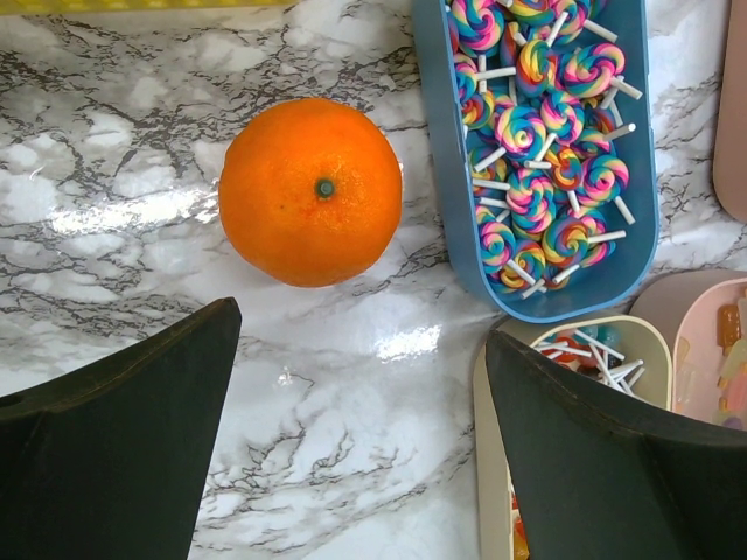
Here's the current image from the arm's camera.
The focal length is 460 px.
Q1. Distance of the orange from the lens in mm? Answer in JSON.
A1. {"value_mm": 159}

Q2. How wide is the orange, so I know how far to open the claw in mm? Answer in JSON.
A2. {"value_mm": 70}

